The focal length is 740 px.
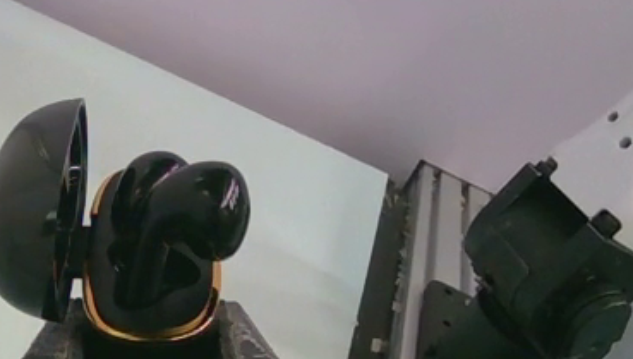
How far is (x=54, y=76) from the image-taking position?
0.61 metres

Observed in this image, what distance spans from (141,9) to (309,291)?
0.38 metres

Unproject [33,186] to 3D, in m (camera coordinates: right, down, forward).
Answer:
(-0.043, 0.001, 0.106)

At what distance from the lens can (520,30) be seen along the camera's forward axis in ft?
2.31

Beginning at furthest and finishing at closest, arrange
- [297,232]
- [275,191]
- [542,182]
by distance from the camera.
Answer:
1. [275,191]
2. [297,232]
3. [542,182]

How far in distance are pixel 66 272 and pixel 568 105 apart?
0.68 meters

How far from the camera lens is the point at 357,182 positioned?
68.7cm

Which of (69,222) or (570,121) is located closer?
(69,222)

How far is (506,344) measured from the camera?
0.45 metres

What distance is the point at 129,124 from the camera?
601 mm

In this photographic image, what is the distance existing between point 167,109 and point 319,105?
0.17m

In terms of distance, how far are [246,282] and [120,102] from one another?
22.6cm

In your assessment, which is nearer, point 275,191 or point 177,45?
point 275,191

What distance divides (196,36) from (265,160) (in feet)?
0.59

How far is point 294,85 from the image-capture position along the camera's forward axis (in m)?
0.76

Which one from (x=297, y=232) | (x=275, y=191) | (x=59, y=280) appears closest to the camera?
(x=59, y=280)

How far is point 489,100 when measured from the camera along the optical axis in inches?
28.97

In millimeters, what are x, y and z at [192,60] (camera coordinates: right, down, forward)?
(-129, -122, 757)

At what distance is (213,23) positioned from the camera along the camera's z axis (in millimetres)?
738

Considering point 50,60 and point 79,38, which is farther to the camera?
point 79,38

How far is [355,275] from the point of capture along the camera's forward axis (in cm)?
55.9

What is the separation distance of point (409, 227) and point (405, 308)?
130mm

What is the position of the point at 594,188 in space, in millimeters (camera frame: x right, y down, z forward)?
(135, 5, 402)
